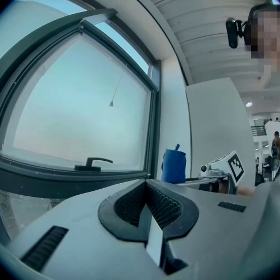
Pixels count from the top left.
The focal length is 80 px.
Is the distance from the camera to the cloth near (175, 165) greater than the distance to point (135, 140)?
No
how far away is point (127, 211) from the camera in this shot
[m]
0.068 m
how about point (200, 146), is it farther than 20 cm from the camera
Yes
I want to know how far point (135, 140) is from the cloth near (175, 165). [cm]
47.9 cm
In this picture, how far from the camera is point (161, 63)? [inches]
36.9 in
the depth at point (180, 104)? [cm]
64.0 cm
